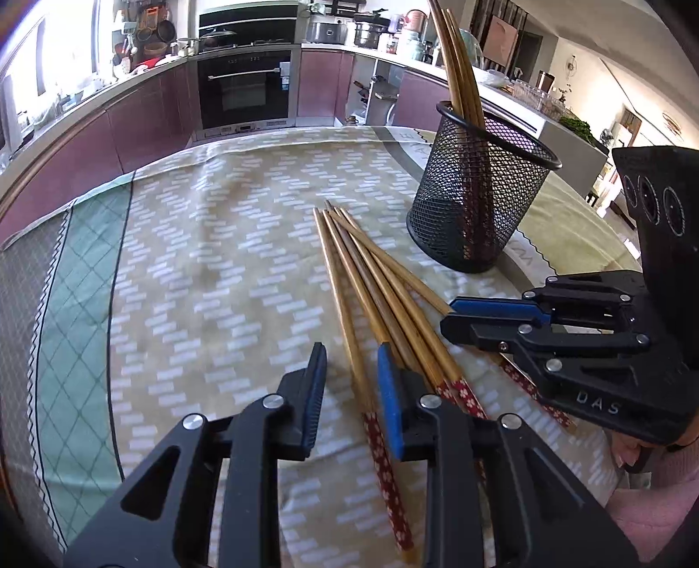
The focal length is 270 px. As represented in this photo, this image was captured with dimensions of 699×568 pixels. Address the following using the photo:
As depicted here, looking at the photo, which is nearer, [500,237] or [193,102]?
[500,237]

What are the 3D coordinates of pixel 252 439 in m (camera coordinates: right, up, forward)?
(-0.027, -0.043, 0.061)

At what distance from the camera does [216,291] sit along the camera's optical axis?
0.468 feet

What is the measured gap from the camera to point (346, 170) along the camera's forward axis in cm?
24.2

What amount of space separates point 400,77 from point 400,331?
4.944ft

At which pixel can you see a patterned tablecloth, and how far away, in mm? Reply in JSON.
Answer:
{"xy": [196, 261], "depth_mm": 152}

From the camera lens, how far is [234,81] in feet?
5.027

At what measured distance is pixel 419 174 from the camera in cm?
25.8

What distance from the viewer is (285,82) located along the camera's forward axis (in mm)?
1691

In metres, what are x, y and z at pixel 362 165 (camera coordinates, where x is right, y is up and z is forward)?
(0.011, 0.117, 0.251)

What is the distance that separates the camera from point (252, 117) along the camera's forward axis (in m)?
1.863

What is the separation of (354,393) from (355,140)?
0.257 metres

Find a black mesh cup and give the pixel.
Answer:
[480,196]

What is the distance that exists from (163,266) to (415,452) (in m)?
0.175

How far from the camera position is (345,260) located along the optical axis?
167 mm

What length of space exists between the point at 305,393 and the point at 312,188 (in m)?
0.176

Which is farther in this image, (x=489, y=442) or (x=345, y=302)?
(x=345, y=302)

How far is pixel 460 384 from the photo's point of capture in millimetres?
125

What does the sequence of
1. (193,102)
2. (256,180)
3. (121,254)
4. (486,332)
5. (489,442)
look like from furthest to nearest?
(193,102) → (256,180) → (121,254) → (486,332) → (489,442)

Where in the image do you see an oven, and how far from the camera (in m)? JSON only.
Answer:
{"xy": [243, 88], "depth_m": 1.611}

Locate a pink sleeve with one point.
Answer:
[648,515]
